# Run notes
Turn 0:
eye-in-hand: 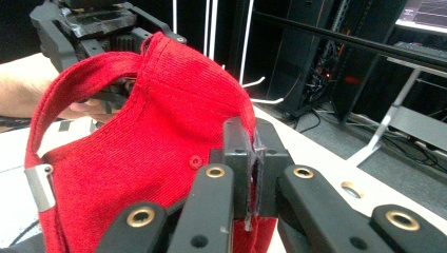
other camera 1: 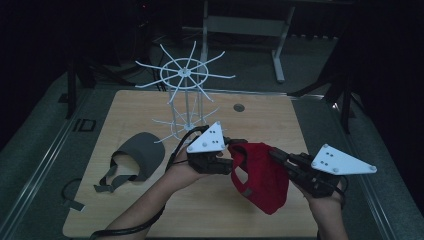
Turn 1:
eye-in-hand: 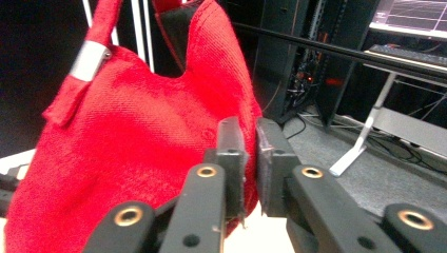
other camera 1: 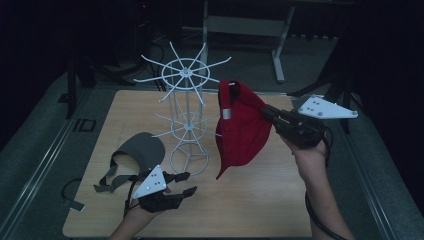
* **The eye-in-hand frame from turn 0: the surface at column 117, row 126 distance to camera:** 11.1 cm
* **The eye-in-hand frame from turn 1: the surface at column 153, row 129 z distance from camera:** 11.6 cm
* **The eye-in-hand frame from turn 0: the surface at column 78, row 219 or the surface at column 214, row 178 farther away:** The surface at column 78, row 219
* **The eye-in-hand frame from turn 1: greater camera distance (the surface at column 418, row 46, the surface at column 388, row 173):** The surface at column 388, row 173
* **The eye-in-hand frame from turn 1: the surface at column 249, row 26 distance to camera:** 132.5 cm
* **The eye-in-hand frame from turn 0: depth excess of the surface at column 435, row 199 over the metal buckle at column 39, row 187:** 125.8 cm
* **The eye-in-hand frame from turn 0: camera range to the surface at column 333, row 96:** 207.6 cm
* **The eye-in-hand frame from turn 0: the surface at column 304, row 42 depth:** 152.0 cm
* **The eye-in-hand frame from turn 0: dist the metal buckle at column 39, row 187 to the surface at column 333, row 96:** 227.7 cm
